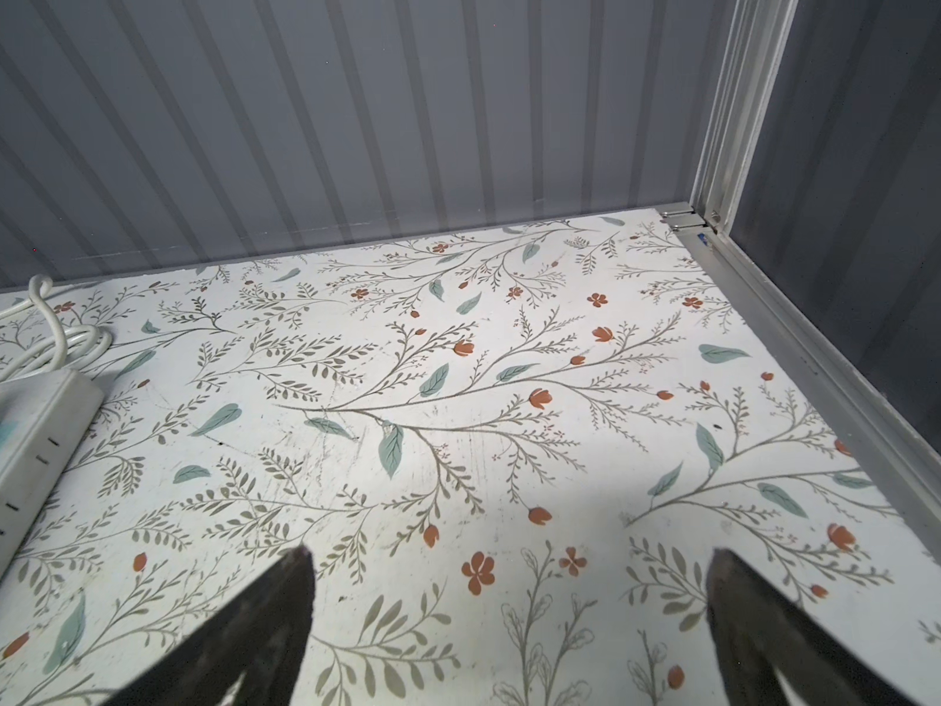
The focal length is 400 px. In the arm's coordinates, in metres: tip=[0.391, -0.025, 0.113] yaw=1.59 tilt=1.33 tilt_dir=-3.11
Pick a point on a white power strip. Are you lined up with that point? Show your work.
White power strip: at (43, 408)
Spot straight below the gripper: (521, 680)
Error right in the picture ≈ -0.300 m
Error up in the picture ≈ 0.131 m
Picture right, in the arm's axes = (cos(yaw), sin(yaw)) = (cos(1.59), sin(1.59)) = (-0.019, 1.000)
Picture up, in the arm's axes = (-sin(yaw), cos(yaw)) = (-1.000, -0.019)
Move = error right × picture right + error up × picture up = -0.300 × (-0.019, 1.000) + 0.131 × (-1.000, -0.019) = (-0.125, -0.302) m
New position = tip + move = (0.391, -0.025) + (-0.125, -0.302) = (0.266, -0.327) m
Length of the move = √((-0.125)² + (-0.302)²) = 0.327 m
Lined up (within 0.02 m)? 0.327 ≥ 0.02, so no
